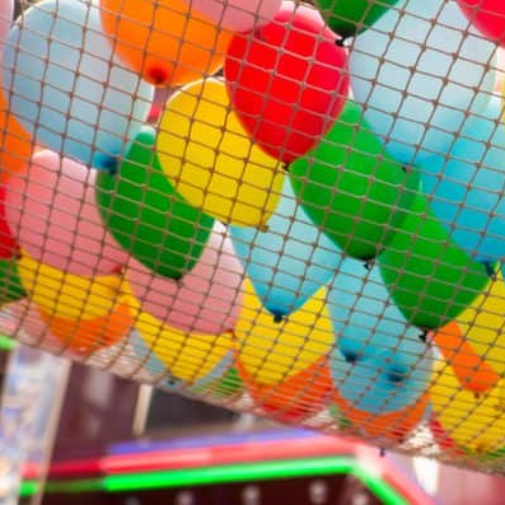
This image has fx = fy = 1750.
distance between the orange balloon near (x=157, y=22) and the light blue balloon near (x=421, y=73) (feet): 1.4
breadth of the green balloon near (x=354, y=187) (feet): 0.7
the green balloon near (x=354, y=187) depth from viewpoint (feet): 9.0
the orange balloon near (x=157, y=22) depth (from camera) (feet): 8.9
